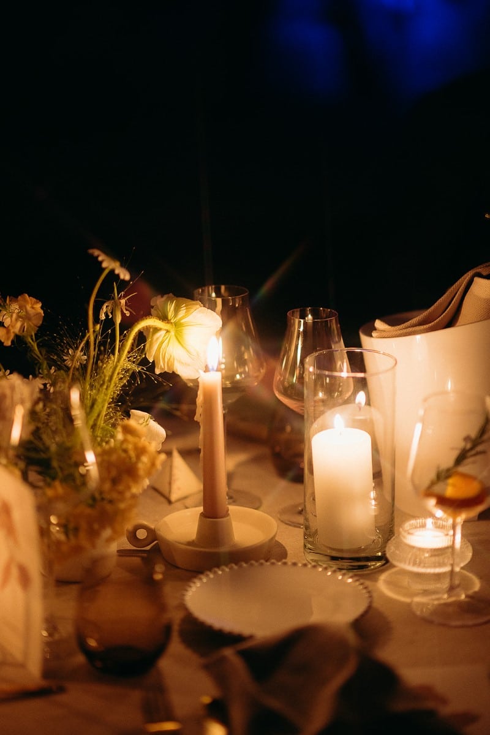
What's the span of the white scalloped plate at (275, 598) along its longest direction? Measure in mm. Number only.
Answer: 156
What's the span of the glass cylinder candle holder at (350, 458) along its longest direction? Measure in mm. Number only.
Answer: 199
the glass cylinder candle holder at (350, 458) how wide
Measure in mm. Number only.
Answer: 80
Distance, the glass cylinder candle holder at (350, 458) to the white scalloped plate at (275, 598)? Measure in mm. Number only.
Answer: 146
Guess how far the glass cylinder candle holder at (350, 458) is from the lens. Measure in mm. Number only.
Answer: 1114
